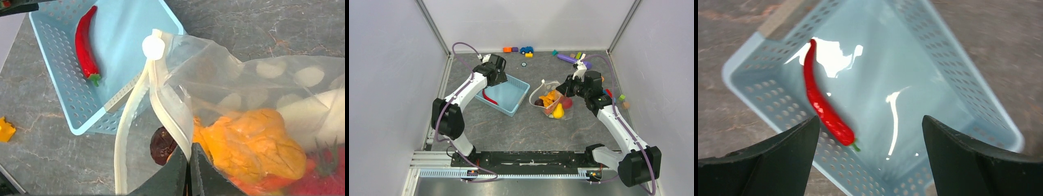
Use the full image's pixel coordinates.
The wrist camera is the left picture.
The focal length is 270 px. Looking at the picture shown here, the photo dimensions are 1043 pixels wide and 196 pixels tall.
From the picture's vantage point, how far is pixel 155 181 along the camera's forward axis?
91 mm

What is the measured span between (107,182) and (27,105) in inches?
11.46

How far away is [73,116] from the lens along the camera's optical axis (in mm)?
398

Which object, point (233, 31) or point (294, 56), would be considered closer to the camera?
point (294, 56)

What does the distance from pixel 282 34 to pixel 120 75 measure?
0.874 feet

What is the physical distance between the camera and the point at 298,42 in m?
0.328

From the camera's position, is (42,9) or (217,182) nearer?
(217,182)

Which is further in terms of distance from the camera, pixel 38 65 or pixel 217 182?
pixel 38 65

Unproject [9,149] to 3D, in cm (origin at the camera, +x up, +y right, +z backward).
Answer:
(-11.3, -35.1, -59.6)

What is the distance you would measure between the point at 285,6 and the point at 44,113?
1.588 feet

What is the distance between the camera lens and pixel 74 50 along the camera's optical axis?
53.2cm

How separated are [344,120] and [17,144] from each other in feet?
1.992

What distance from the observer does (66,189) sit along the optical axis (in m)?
0.477

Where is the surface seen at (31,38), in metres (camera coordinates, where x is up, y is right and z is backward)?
(0.138, -0.325, -0.655)

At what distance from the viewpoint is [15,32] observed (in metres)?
0.764

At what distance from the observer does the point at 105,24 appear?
0.524 meters

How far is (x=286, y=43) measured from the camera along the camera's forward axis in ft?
1.102
